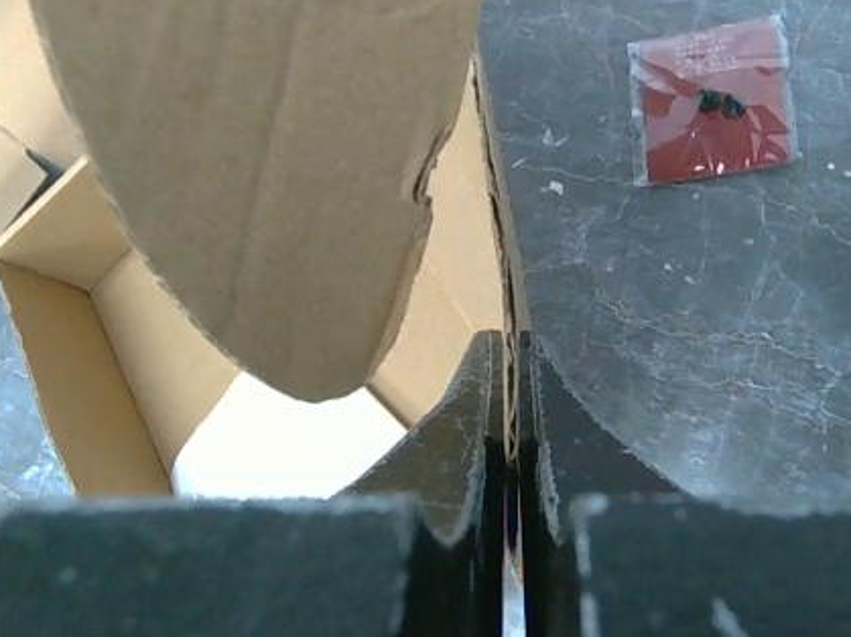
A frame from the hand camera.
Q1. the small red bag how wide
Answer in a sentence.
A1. The span of the small red bag from edge to edge is 6.5 cm.

